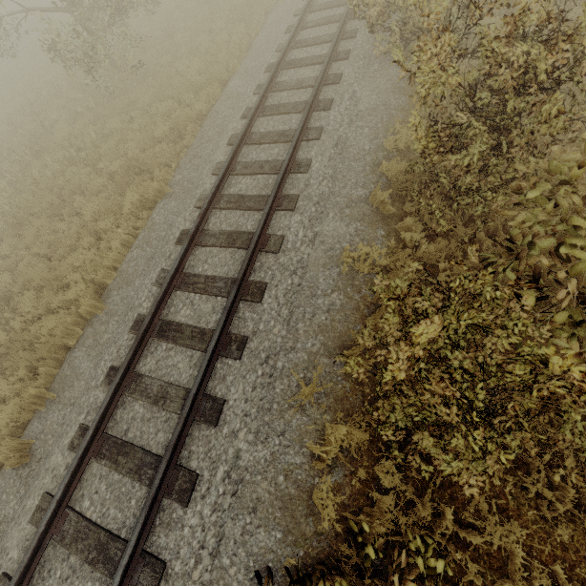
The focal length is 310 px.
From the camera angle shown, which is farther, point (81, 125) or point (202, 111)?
point (81, 125)

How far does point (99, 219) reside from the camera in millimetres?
9194

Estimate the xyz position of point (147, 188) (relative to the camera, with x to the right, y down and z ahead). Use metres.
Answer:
(-3.76, -2.69, 7.93)

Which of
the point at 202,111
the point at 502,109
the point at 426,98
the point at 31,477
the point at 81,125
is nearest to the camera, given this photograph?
the point at 426,98

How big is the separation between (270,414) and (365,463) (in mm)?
1507

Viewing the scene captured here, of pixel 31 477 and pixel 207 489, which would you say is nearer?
pixel 207 489

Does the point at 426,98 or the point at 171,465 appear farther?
the point at 171,465

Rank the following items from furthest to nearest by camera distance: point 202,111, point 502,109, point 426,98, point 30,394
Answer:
point 202,111
point 30,394
point 502,109
point 426,98

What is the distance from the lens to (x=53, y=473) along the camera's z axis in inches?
196

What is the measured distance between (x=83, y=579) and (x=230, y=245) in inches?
215

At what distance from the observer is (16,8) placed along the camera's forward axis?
27.5m

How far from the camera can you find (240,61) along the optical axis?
10.7 metres

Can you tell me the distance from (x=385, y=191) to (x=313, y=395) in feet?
13.8

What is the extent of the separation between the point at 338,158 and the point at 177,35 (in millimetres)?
11917

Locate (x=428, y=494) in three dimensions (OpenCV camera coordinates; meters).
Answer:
(1.71, 2.55, 3.83)

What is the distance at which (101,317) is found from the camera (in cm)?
654

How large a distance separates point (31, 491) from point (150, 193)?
696cm

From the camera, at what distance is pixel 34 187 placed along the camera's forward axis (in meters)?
10.0

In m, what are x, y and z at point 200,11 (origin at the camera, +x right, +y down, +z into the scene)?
(-4.08, -12.47, 13.67)

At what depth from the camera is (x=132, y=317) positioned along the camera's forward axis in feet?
20.0

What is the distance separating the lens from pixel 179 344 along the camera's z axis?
5.39m

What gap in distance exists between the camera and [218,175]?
7422mm
